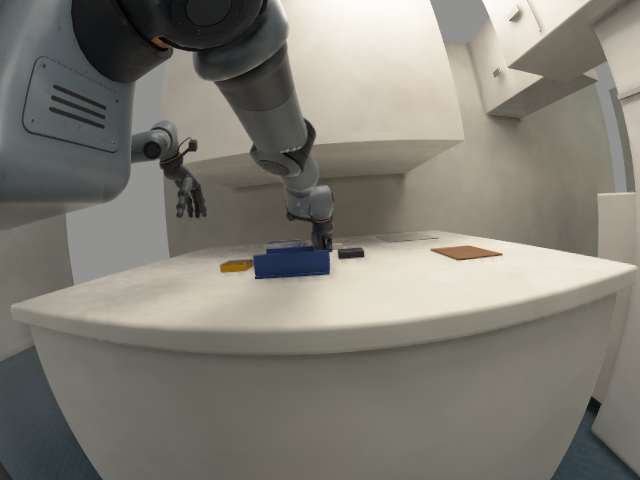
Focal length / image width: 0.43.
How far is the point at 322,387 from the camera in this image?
457mm

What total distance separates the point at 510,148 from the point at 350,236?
5.774 feet

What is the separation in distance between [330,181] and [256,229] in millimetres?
721

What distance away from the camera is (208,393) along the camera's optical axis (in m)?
0.470

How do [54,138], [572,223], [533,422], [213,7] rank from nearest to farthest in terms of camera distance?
1. [54,138]
2. [213,7]
3. [533,422]
4. [572,223]

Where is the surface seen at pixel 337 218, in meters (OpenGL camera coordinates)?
(0.140, 0.172, -2.221)

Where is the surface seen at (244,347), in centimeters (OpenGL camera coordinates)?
(-12.4, -17.7, -42.4)

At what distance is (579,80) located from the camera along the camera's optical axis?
3.560 ft

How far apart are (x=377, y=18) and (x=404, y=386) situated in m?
1.511

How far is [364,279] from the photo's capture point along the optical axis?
69.1 cm

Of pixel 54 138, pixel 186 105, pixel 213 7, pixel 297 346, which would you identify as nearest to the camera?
pixel 54 138

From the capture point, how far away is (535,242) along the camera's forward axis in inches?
84.85

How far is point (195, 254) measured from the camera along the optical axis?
5.475ft

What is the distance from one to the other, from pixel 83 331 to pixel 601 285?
1.167 m

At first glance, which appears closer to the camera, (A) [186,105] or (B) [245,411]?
(B) [245,411]

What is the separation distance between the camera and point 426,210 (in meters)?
2.184

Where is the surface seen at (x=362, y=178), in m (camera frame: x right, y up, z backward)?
(0.342, 0.495, -2.185)

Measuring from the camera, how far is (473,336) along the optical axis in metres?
0.437

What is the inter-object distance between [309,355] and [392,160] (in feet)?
4.603

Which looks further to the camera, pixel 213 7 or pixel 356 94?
pixel 356 94

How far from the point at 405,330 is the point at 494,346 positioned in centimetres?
21.3

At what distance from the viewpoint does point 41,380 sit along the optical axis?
3.972 ft

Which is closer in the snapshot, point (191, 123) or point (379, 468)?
point (379, 468)
